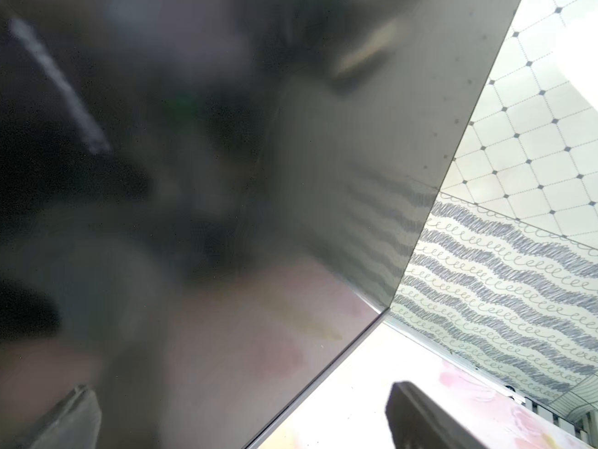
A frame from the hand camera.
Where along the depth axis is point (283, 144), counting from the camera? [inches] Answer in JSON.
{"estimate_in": 5.2}

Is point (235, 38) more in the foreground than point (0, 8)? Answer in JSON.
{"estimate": false}

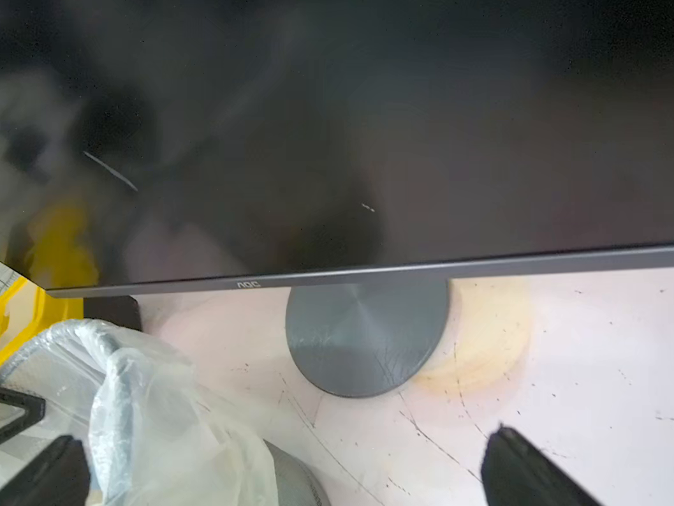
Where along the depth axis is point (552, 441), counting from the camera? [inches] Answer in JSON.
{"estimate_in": 15.0}

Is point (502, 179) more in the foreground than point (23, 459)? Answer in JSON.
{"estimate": true}

